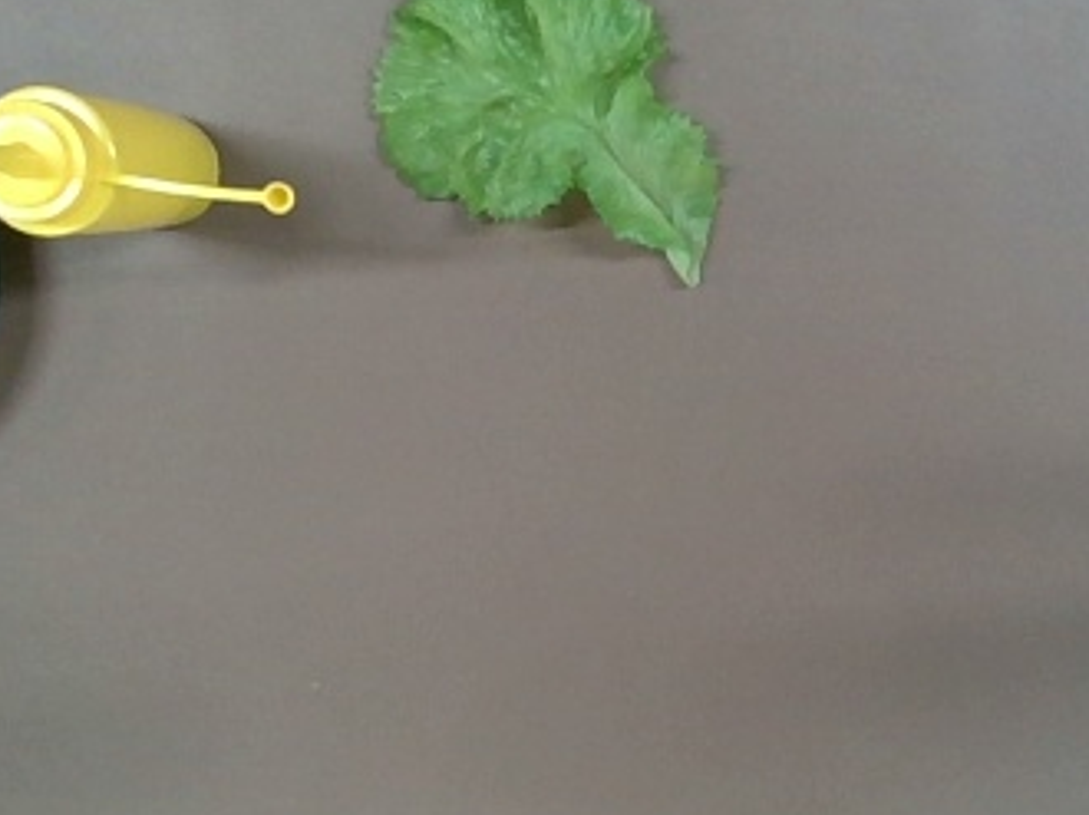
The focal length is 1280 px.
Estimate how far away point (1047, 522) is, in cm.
59.5
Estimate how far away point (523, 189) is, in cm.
53.3
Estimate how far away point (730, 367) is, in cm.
57.5
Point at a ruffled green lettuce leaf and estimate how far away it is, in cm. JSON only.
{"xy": [539, 103], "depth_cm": 53.5}
